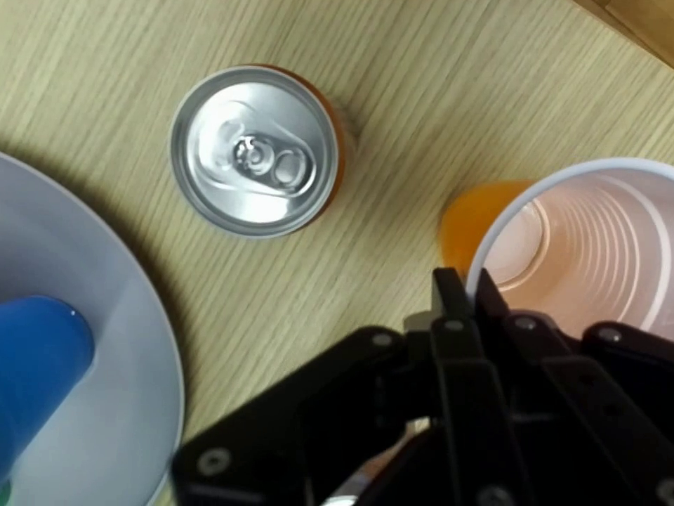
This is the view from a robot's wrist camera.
The estimated depth of the spot at pixel (175,21) from the camera is 25.5 cm.
The depth of the spot at pixel (638,416) is 8.7 cm.
Depth-wise, of the spot at pixel (441,219) and the spot at pixel (642,230), the nearer is the spot at pixel (642,230).
Comparing how far the spot at pixel (12,64) and the spot at pixel (377,391) are from the camera, the nearer is the spot at pixel (377,391).
The spot at pixel (149,88) is at a depth of 26.4 cm.
The vector from the spot at pixel (638,416) to the spot at pixel (175,21) has a length of 25.5 cm.
